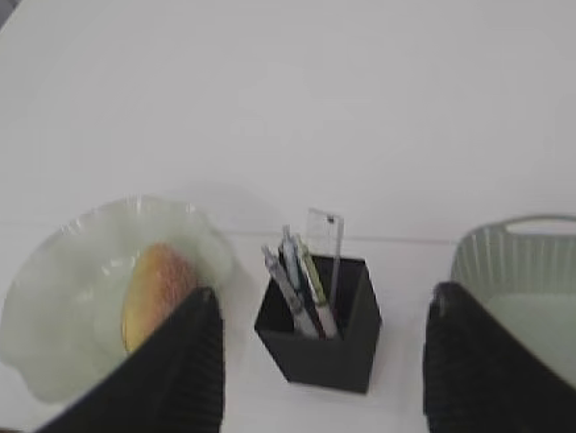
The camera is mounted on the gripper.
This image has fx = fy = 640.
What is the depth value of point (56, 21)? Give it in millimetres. About 1019 mm.
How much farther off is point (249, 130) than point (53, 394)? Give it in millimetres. That's about 194 mm.
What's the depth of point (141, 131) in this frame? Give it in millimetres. About 820 mm.
